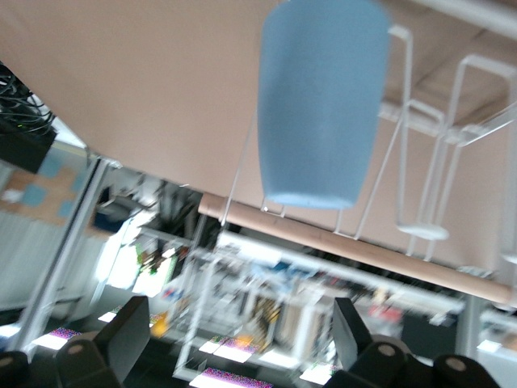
Input: Quick one: lateral offset from the jaws to the light blue cup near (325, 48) (cm)? Round it.
Output: About 4 cm to the right, I think.
Input: Estimate depth: the light blue cup. In cm, please. Round it.
Output: I'd estimate 16 cm.
